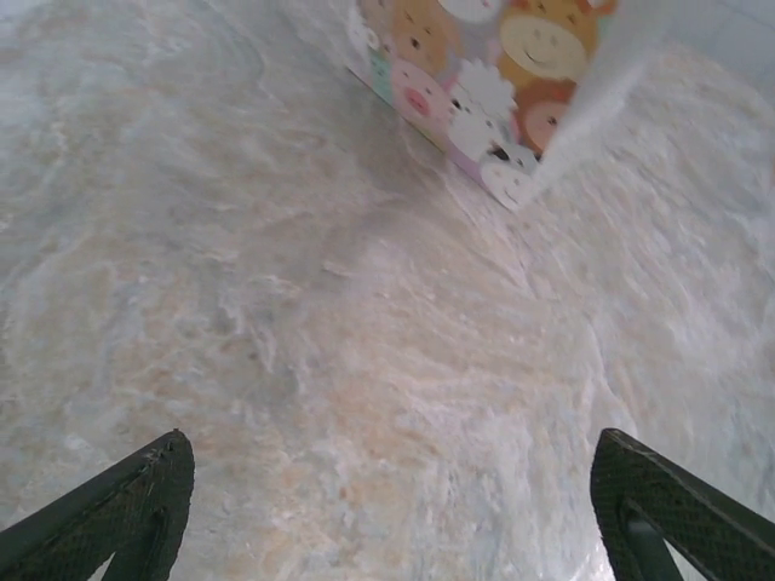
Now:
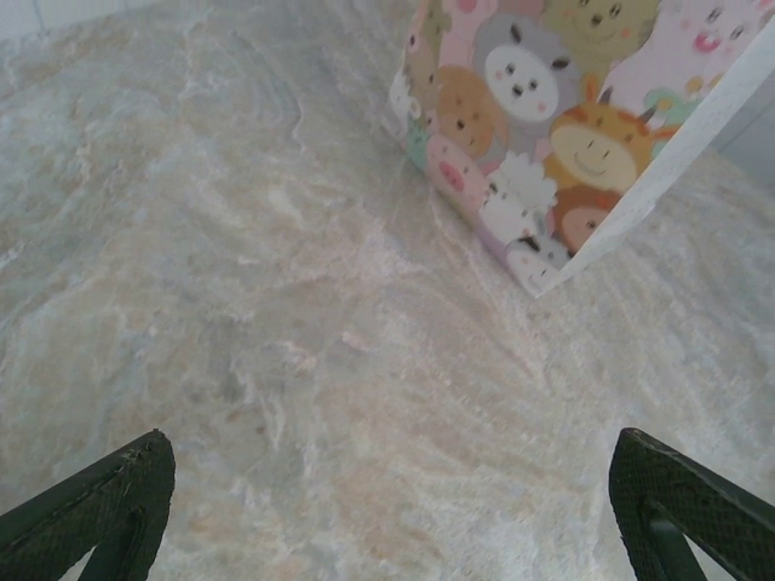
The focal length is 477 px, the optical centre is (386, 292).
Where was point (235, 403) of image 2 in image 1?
[227, 335]
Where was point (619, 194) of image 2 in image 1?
[573, 82]
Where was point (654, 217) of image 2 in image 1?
[631, 120]
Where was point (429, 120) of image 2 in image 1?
[386, 47]
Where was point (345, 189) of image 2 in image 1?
[315, 130]
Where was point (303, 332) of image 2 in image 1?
[286, 265]
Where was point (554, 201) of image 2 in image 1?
[513, 104]
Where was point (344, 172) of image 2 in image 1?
[313, 115]
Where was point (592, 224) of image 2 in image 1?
[553, 120]
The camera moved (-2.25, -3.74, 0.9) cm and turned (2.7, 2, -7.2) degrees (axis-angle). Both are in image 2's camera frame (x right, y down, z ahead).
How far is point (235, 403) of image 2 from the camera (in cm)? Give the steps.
In image 1: (227, 335)
Lens distortion: small
Corrected for the turn = (227, 335) rotated by (-2.7, -2, 7.2) degrees = (202, 337)
Disparity in y = 337 - 403 = -66 px
Pixels from centre = 337 - 292 = 45 px
Depth = (focal length * move down - pixels from centre * move ahead) / disparity = (477 * (-3.74) - 45 * 0.9) / (-66) = (-1783.98 - 40.5) / (-66) = -1824.48 / (-66) = 27.6 cm
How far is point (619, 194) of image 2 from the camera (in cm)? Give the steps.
In image 1: (573, 82)
Lens distortion: small
Corrected for the turn = (573, 82) rotated by (-2.7, -2, 7.2) degrees = (573, 134)
Disparity in y = 134 - 194 = -60 px
Pixels from centre = 134 - 292 = -158 px
Depth = (focal length * move down - pixels from centre * move ahead) / disparity = (477 * (-3.74) - (-158) * 0.9) / (-60) = (-1783.98 - (-142.2)) / (-60) = -1641.78 / (-60) = 27.4 cm
